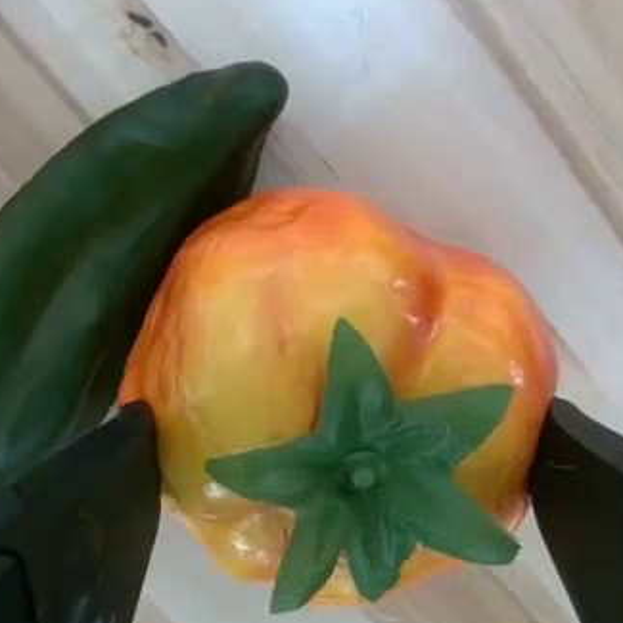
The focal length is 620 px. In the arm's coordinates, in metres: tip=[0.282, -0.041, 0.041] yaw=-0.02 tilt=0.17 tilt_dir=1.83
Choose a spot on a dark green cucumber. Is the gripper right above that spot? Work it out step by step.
Dark green cucumber: at (48, 323)
Where the gripper would land: (349, 431)
Error right in the image ≈ -0.061 m
Error up in the image ≈ 0.015 m
Image right, in the arm's axes = (cos(yaw), sin(yaw)) = (cos(-0.02), sin(-0.02)) = (1.000, -0.020)
Image up, in the arm's axes = (-sin(yaw), cos(yaw)) = (0.020, 1.000)
Move = error right * image right + error up * image up = -0.061 * (1.000, -0.020) + 0.015 * (0.020, 1.000) = (-0.061, 0.016) m
New position = tip + move = (0.282, -0.041) + (-0.061, 0.016) = (0.221, -0.025) m
Length of the move = sqrt((-0.061)^2 + 0.016^2) = 0.063 m
Lined up (within 0.02 m)? 0.063 >= 0.02, so no
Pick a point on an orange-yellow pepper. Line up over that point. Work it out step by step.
Orange-yellow pepper: at (317, 361)
Where the gripper would land: (349, 431)
Error right in the image ≈ -0.005 m
Error up in the image ≈ 0.018 m
Image right, in the arm's axes = (cos(yaw), sin(yaw)) = (cos(-0.02), sin(-0.02)) = (1.000, -0.020)
Image up, in the arm's axes = (-sin(yaw), cos(yaw)) = (0.020, 1.000)
Move = error right * image right + error up * image up = -0.005 * (1.000, -0.020) + 0.018 * (0.020, 1.000) = (-0.005, 0.018) m
New position = tip + move = (0.282, -0.041) + (-0.005, 0.018) = (0.277, -0.023) m
Length of the move = sqrt((-0.005)^2 + 0.018^2) = 0.019 m
Lined up to begin with (within 0.02 m)? 0.019 < 0.02, so yes
